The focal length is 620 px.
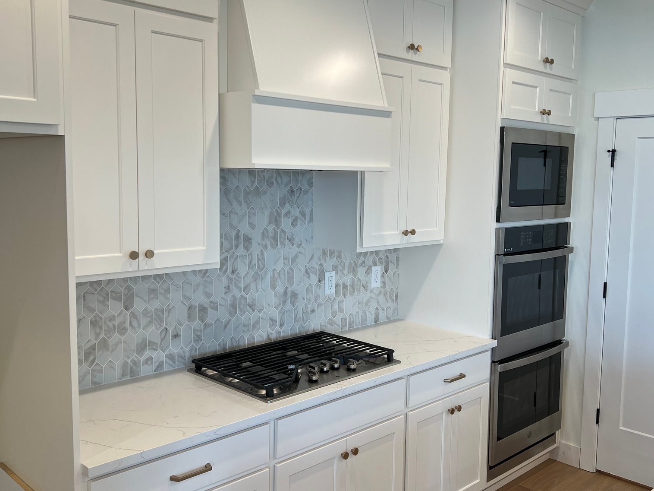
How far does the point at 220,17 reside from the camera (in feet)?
7.28

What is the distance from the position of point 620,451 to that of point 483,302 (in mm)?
1308

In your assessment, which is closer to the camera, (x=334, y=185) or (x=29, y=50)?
(x=29, y=50)

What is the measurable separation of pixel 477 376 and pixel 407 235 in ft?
2.54

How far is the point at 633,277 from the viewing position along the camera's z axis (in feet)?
11.2

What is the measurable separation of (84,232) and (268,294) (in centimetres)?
105

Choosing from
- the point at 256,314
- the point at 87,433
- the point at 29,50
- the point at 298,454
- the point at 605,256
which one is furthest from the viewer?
the point at 605,256

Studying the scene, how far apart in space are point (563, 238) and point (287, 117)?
2026 mm

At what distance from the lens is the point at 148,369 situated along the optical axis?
246 cm

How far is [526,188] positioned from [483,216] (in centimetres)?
31

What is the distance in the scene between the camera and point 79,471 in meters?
1.69

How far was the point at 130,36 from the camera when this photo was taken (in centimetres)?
197

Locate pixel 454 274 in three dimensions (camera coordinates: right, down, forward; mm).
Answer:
(667, 150, 3238)

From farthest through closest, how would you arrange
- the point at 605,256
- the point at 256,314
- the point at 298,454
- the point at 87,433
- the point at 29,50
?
the point at 605,256 > the point at 256,314 > the point at 298,454 > the point at 87,433 > the point at 29,50

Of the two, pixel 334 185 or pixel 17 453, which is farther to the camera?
pixel 334 185

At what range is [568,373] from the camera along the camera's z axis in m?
3.68

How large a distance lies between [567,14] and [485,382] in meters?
2.01

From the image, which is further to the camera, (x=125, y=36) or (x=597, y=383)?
(x=597, y=383)

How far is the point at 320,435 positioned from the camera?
2323mm

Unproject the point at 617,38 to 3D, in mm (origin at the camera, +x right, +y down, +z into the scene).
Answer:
(1603, -1142, 3406)

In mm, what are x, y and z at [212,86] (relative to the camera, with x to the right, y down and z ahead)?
(-399, -555, 2190)

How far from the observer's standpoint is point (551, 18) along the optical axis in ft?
10.6

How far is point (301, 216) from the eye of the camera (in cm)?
294
